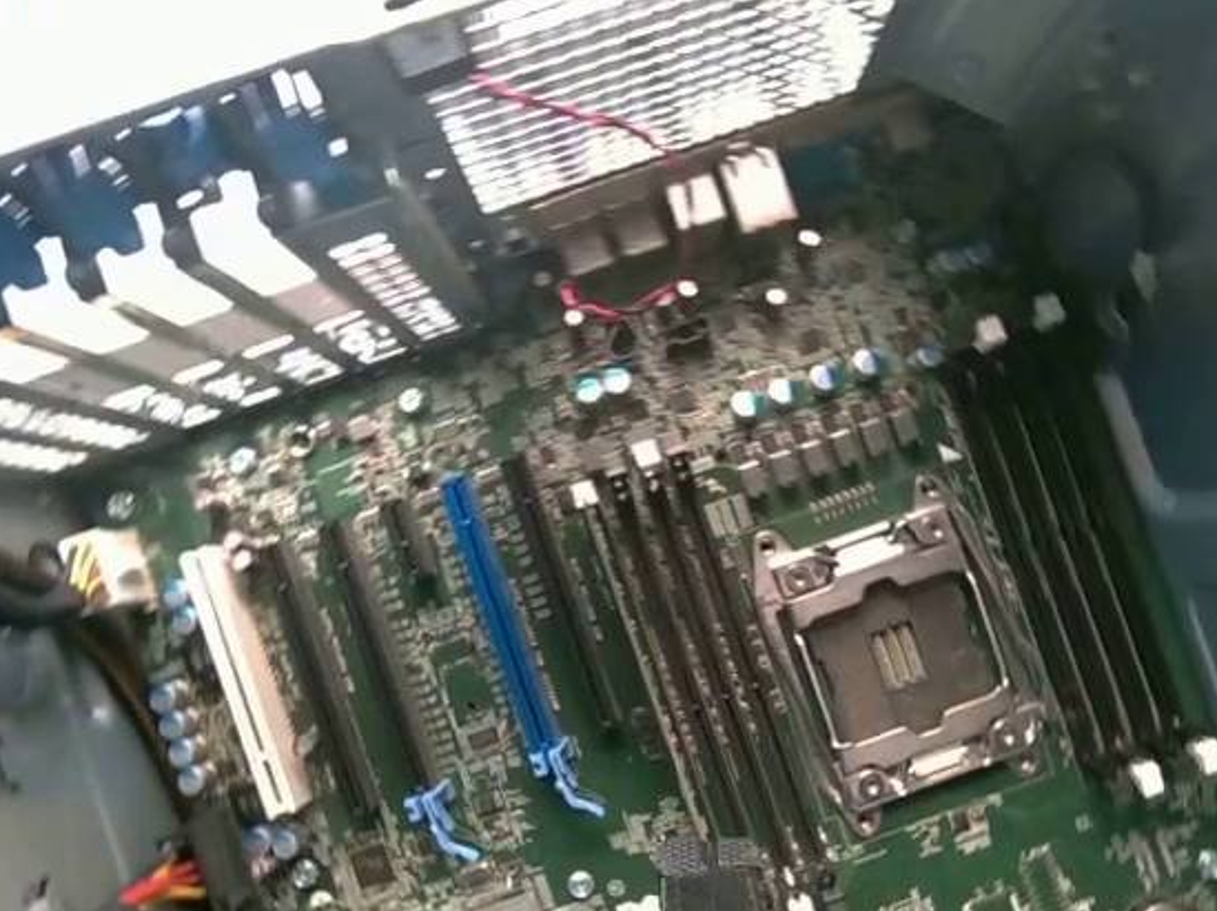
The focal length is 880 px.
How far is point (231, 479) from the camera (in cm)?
28.4
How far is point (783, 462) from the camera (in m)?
0.279
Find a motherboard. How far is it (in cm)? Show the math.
Position in the image: (570, 610)
Endpoints: (245, 852), (1144, 535)
Size in the image = sqrt((1144 - 245)^2 + (852 - 535)^2) = 953 px
True size ≈ 30.7 cm
Depth = focal length * true size / size in the image = 880 * 30.7 / 953 = 28.3 cm
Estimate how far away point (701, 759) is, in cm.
28.1
